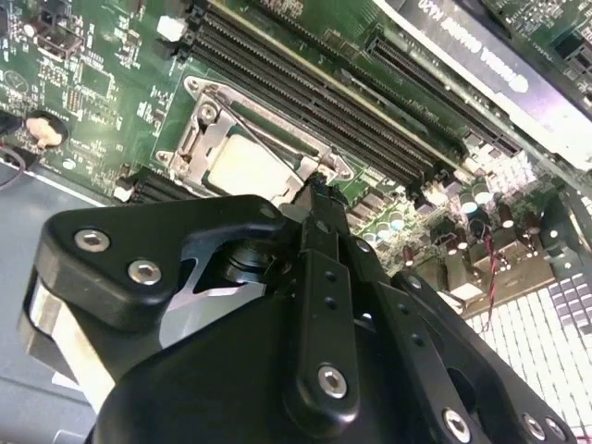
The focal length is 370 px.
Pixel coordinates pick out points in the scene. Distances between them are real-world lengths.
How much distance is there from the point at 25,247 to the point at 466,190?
25.8cm

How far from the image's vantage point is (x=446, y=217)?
0.22 meters

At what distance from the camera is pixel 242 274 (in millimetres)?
107

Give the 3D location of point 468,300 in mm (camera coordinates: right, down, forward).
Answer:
(111, 51, 233)

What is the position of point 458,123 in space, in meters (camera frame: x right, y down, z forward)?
(0.080, -0.047, 0.177)

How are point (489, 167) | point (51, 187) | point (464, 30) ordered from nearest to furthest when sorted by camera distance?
point (464, 30) < point (489, 167) < point (51, 187)

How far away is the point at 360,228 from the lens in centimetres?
24.1

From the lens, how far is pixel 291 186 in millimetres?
213

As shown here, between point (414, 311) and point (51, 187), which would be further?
point (51, 187)

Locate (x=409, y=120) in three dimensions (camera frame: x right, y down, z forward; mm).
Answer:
(50, -44, 161)

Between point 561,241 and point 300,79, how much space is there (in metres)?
0.16

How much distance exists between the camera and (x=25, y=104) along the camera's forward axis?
20.8cm

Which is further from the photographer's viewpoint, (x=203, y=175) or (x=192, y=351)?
(x=203, y=175)

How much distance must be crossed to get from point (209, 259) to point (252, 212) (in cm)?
1.8

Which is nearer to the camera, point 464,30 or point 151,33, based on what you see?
point 464,30

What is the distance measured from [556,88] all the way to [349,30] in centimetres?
8.8

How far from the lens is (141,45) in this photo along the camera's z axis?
0.17 meters

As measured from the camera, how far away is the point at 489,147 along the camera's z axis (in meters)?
0.18

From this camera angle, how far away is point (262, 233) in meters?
0.10

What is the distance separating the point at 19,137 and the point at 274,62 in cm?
17.4

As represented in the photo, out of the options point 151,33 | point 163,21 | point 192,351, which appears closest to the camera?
point 192,351

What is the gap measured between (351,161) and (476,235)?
0.273ft

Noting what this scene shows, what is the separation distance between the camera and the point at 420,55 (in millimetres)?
90
